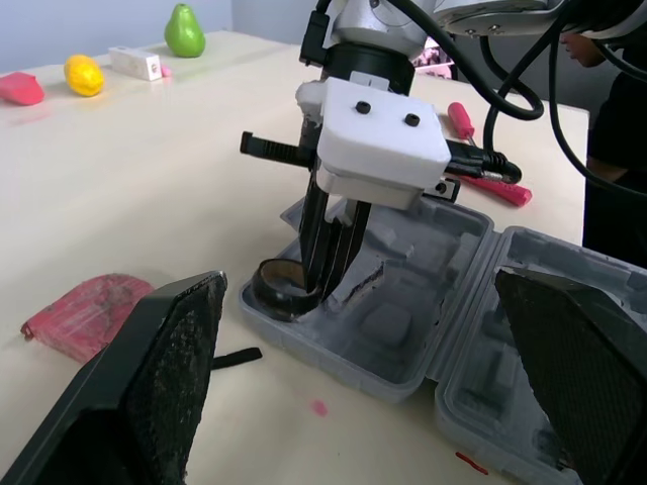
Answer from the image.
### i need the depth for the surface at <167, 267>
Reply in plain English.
The surface at <167, 267> lies at roughly 0.268 m from the camera.

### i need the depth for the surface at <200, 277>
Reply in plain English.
The surface at <200, 277> lies at roughly 0.091 m from the camera.

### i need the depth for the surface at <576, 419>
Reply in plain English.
The surface at <576, 419> lies at roughly 0.071 m from the camera.

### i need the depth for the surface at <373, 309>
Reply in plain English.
The surface at <373, 309> lies at roughly 0.250 m from the camera.

